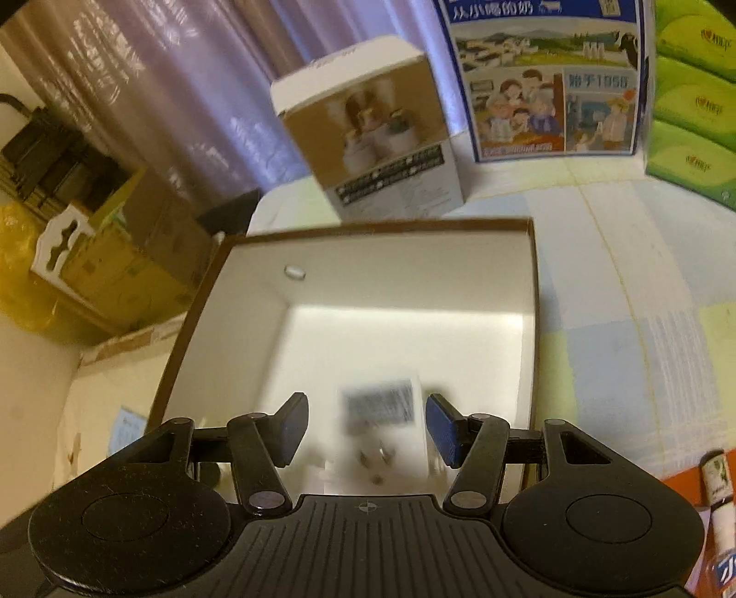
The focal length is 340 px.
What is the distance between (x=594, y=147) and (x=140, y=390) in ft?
3.81

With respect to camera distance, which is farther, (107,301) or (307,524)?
(107,301)

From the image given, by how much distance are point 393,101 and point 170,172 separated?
1.50m

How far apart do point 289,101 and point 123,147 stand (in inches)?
59.94

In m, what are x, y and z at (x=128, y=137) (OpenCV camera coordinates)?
(-1.078, -0.807, 1.098)

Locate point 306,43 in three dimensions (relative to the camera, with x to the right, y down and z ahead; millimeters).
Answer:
(-213, -926, 870)

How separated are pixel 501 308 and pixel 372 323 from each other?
120 mm

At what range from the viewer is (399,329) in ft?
1.02

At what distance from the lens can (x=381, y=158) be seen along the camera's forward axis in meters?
0.29

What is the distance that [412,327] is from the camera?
0.31 meters

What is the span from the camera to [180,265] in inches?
35.33

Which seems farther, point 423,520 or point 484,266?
point 484,266

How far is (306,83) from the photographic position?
9.64 inches

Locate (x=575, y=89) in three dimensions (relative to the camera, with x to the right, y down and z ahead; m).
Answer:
(0.224, -0.248, 0.260)

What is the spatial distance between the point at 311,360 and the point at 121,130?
1542 mm

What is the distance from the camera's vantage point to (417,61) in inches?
8.54

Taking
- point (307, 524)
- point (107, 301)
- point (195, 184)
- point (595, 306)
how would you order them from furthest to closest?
point (195, 184), point (107, 301), point (595, 306), point (307, 524)

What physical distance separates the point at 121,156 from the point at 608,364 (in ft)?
6.06

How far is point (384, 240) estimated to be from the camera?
23.4 centimetres

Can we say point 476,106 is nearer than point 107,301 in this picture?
Yes

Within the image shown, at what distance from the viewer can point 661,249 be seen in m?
0.25

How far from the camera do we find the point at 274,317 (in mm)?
346

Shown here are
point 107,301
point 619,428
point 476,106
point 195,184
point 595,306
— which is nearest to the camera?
point 619,428
